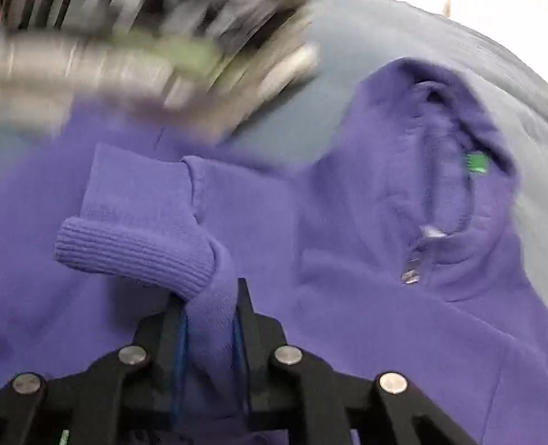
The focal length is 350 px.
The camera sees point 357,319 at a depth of 8 in.
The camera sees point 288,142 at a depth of 13 in.
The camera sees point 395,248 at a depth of 10 in.
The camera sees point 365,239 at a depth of 10 in.
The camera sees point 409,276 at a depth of 10 in.
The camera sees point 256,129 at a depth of 13 in.
